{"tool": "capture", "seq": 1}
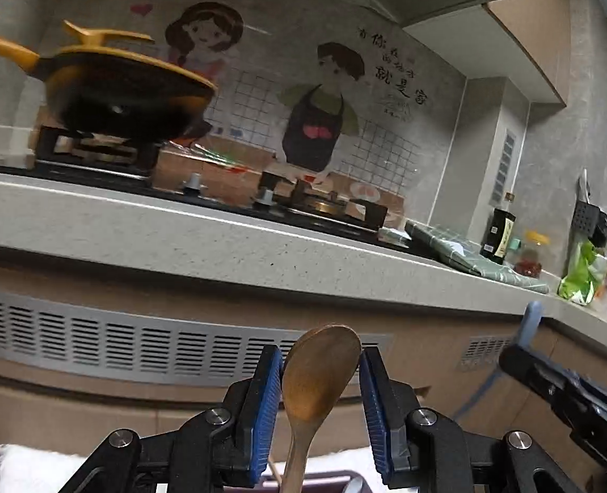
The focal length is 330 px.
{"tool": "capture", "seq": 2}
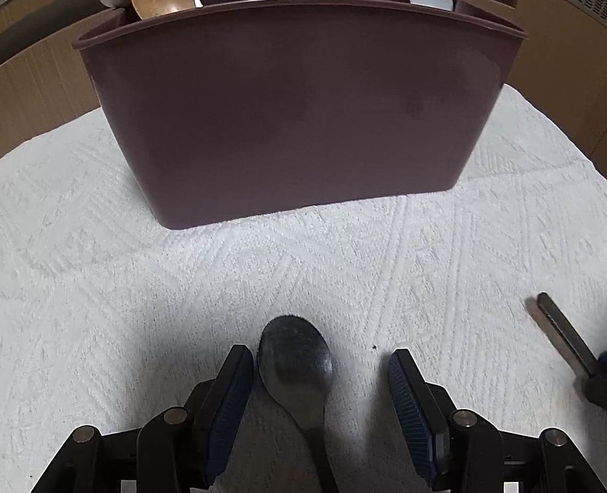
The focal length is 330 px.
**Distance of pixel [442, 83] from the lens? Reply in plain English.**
Estimated at 11.6 cm.

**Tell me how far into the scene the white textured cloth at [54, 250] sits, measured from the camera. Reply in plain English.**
About 14.9 cm.

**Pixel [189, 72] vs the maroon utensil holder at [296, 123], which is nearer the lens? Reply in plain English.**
It looks like pixel [189, 72] is nearer.

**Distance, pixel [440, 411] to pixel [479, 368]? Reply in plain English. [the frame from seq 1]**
It comes to 12.1 cm.

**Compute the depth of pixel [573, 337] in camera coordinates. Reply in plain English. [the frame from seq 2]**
11.8 cm from the camera.

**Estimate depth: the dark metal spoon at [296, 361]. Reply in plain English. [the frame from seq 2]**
10.9 cm from the camera.

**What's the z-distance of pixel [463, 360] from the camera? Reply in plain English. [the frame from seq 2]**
Around 12.0 cm.

